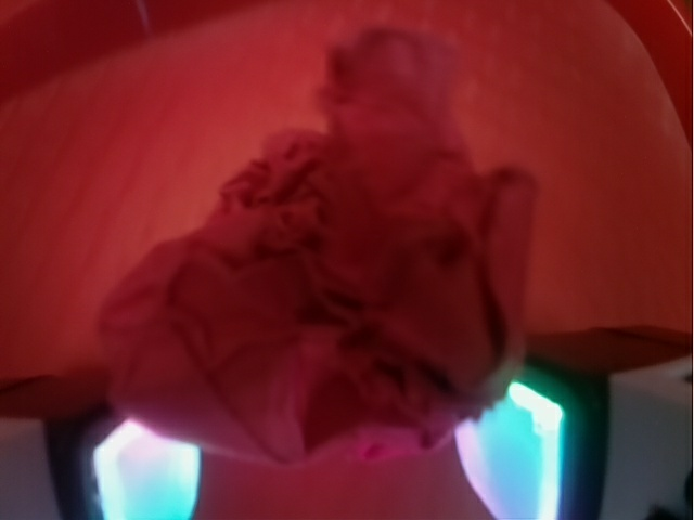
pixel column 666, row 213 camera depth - 89 mm.
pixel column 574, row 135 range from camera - 88 mm.
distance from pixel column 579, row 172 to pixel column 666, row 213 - 30 mm.
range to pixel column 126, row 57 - 78 mm.
